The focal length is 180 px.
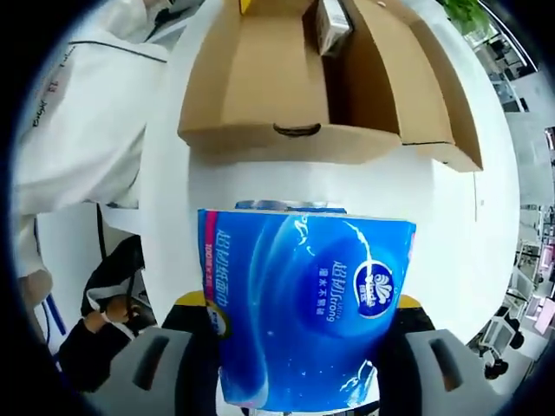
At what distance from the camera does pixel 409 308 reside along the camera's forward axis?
0.229 feet

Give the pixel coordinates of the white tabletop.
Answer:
[451,234]

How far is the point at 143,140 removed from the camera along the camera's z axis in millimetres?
171

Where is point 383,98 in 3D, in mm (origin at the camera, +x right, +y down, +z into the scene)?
(77, -94, 117)

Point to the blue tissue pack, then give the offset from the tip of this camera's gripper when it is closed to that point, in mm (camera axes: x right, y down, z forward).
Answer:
(303,308), offset (-7, -20, -68)

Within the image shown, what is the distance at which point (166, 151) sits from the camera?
0.580 feet

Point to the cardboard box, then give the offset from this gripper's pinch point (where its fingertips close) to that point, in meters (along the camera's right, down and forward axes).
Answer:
(285,87), offset (-0.019, -0.203, 0.055)

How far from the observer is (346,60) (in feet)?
0.530

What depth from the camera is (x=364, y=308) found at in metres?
0.058

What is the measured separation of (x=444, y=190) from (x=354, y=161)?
187 mm

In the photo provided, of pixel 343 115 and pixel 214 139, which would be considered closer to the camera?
pixel 214 139

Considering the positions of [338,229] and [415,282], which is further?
[415,282]

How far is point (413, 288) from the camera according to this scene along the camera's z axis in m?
0.216

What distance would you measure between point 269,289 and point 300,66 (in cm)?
25.2

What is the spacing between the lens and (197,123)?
9.2cm

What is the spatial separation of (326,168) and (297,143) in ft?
0.249

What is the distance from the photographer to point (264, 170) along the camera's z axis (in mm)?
190

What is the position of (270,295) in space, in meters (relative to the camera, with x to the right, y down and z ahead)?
(-0.008, 0.030, 0.061)

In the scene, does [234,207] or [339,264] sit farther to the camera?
[234,207]
